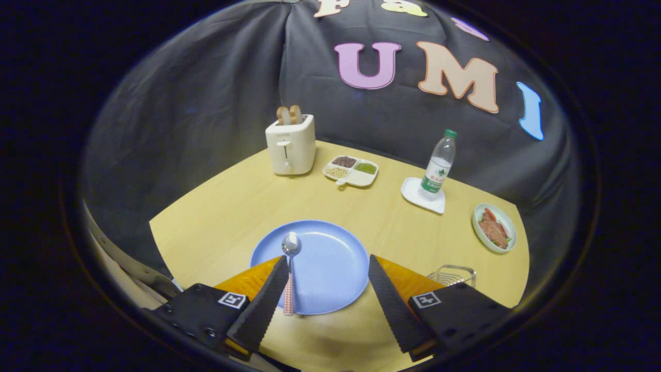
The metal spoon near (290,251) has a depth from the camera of 11.8 in.
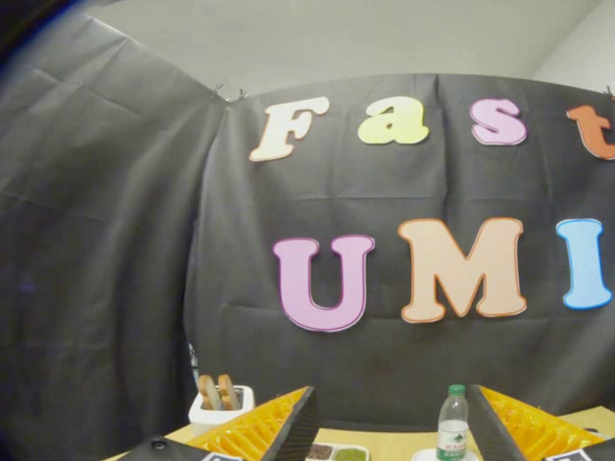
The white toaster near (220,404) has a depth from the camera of 20.2 in.
